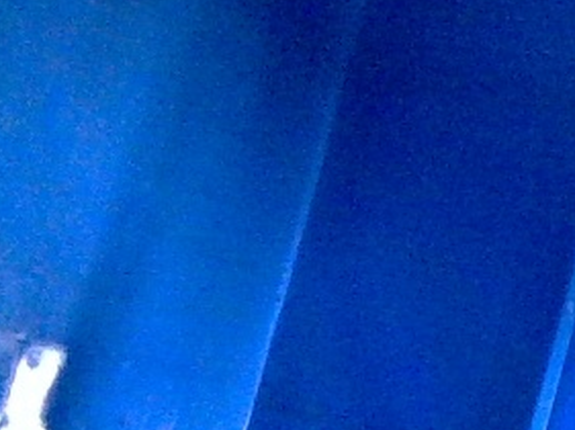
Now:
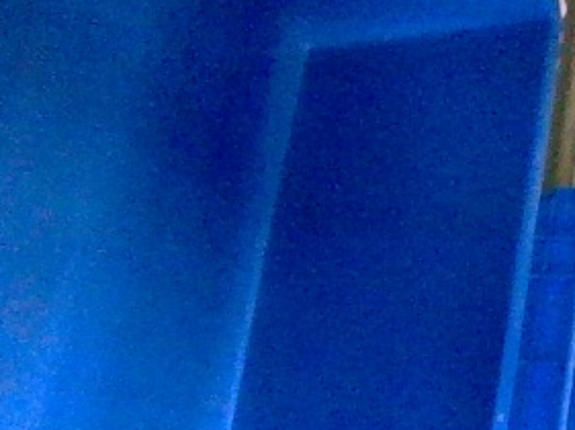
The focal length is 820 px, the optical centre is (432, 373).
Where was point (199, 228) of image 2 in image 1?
[270, 77]
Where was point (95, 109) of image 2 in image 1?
out of view
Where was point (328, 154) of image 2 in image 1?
[411, 11]
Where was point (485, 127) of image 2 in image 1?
out of view
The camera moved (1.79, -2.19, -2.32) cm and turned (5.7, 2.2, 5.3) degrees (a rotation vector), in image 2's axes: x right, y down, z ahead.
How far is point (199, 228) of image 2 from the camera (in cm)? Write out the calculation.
Match in image 1: (270, 77)
Lens distortion: small
Corrected for the turn = (270, 77) rotated by (-5.7, -2.2, -5.3) degrees = (220, 181)
Shift in y = 181 − 228 = -47 px
Pixels from centre = 181 − 373 = -192 px
Depth = (focal length × move down − pixels from centre × move ahead) ÷ shift = (820 × (-2.19) − (-192) × (-2.32)) ÷ (-47) = (-1795.8 − 445.44) ÷ (-47) = -2241.24 ÷ (-47) = 47.7 cm
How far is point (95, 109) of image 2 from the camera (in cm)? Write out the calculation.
Match in image 1: out of view, so can't triangulate
Estimated depth ≈ 40.4 cm
